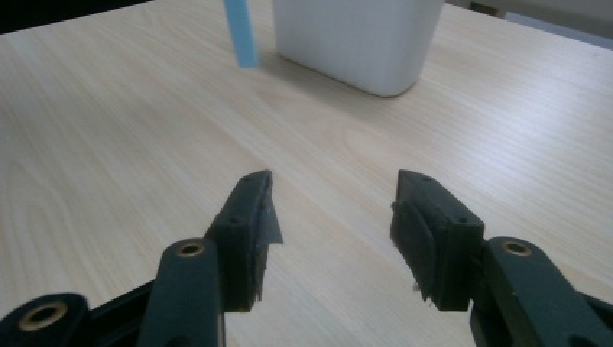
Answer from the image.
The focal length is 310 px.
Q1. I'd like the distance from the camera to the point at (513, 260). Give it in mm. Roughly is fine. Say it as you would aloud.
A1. Sixty-three millimetres.

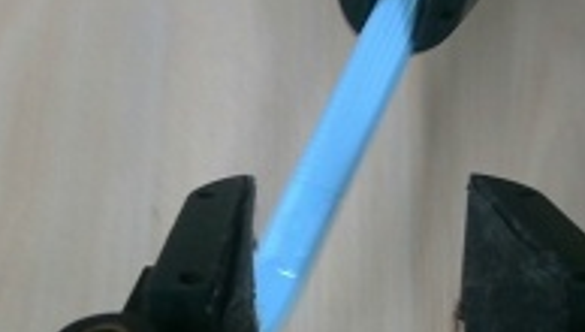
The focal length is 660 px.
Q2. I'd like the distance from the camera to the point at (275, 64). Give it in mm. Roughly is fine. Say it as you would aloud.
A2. Two hundred twelve millimetres.

